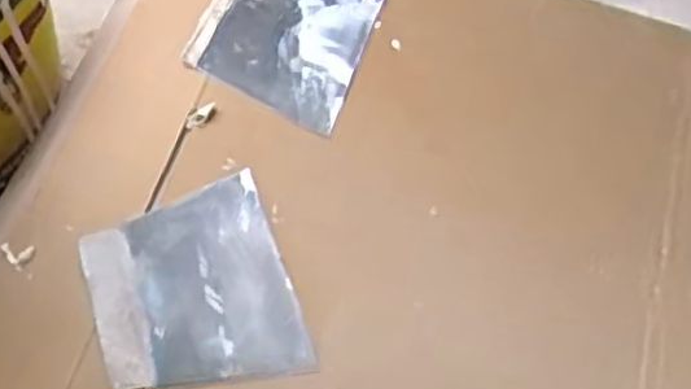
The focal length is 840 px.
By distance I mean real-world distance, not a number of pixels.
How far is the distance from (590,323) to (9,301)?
11.89 inches

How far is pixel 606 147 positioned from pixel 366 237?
148 millimetres

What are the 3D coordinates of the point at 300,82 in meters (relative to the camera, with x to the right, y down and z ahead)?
(-0.028, -0.068, 0.505)

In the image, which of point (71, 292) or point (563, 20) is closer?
point (71, 292)

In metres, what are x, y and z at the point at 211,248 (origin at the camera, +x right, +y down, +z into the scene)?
(-0.072, 0.029, 0.448)

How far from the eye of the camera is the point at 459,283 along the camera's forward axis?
1.521ft

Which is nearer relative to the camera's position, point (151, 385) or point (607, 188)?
point (151, 385)

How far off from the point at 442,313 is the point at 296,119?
5.28 inches

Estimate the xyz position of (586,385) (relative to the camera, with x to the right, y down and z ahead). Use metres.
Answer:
(0.117, 0.093, 0.448)

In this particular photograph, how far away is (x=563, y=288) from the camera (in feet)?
1.536

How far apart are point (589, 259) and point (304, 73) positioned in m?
0.189

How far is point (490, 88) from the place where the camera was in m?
0.508

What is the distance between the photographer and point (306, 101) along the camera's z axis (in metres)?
0.499

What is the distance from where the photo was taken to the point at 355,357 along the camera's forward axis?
0.439 metres

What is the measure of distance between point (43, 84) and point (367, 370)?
30.8 centimetres

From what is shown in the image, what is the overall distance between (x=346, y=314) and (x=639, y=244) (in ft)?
0.545

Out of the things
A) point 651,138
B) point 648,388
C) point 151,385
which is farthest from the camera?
point 651,138

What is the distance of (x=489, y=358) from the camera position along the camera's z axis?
0.448 meters

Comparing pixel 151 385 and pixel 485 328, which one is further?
pixel 485 328

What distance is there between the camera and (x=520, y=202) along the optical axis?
0.484m

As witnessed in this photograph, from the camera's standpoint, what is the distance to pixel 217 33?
50.7 centimetres

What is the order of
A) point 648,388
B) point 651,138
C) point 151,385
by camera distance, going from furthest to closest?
1. point 651,138
2. point 648,388
3. point 151,385

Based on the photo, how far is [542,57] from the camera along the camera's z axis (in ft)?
1.708
